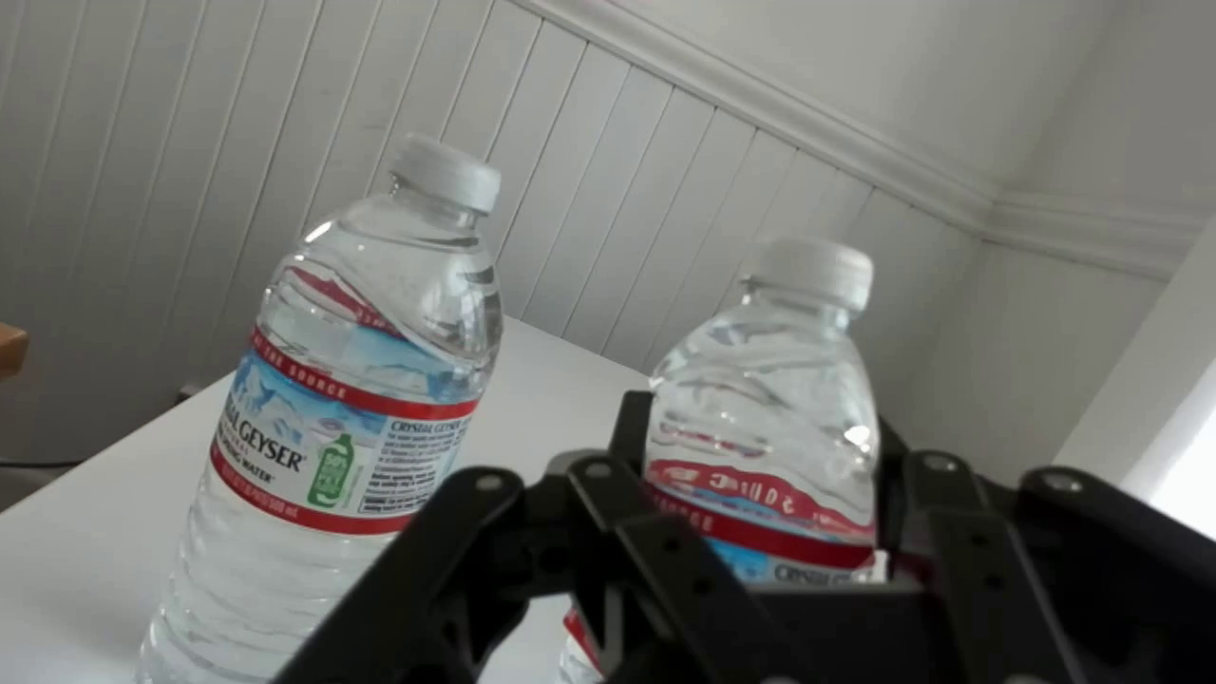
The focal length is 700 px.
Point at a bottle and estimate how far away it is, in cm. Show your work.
Pixel: (762, 435)
Endpoints: (652, 406), (875, 415)
Size in the image = sqrt((875 - 652)^2 + (415 - 406)^2) = 223 px
Physical size: about 4.7 cm
Depth = focal length * physical size / size in the image = 700 * 4.7 / 223 = 14.8 cm
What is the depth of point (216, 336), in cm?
127.7
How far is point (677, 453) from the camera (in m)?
0.146
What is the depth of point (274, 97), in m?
1.161
